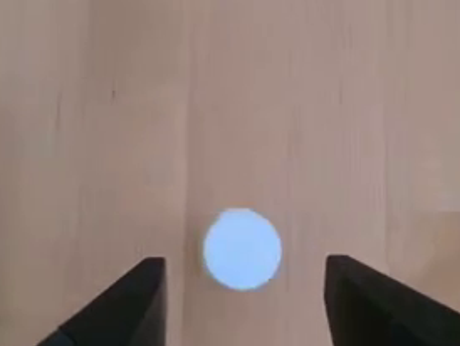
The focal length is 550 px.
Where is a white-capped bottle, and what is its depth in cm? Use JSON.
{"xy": [244, 252], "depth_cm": 18.3}
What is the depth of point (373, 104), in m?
0.256
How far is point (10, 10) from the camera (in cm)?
24.8
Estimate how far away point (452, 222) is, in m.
0.253
